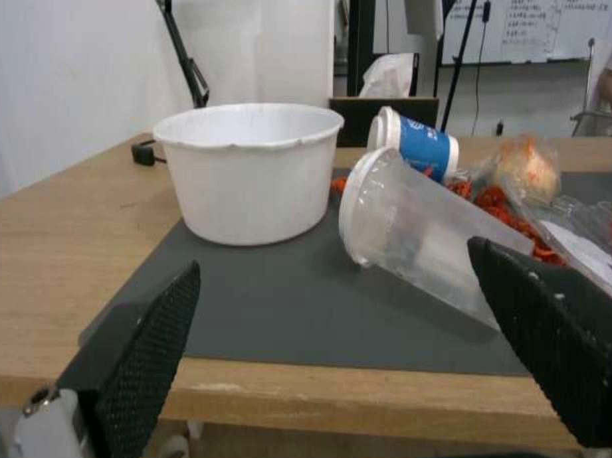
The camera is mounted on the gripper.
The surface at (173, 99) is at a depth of 0.807 m.
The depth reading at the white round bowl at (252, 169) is 0.315 m.
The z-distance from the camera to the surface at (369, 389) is 0.209 m.
